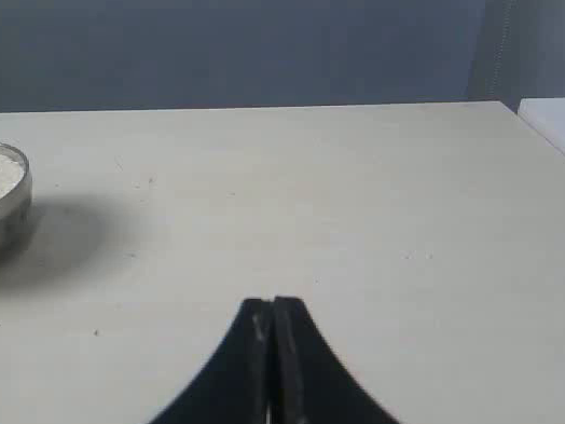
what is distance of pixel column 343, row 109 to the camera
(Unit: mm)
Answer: About 685mm
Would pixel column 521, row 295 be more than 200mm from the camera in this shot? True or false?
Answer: True
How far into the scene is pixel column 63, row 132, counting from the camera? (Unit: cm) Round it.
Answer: About 61cm
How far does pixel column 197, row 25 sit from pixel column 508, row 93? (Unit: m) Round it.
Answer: About 0.61m
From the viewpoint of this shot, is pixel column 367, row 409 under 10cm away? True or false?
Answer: True
